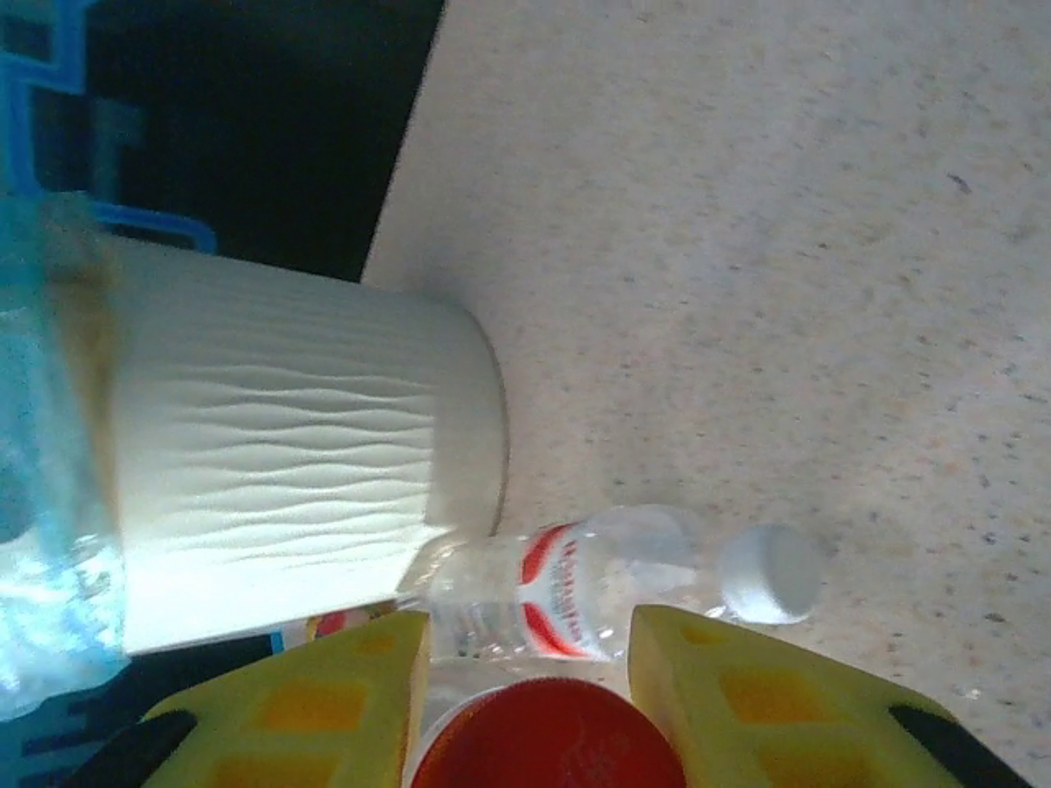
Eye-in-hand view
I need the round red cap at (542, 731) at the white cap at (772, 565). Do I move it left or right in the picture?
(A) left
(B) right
B
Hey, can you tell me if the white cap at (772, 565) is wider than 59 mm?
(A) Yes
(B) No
B
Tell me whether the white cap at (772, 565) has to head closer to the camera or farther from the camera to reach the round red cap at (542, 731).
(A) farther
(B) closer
B
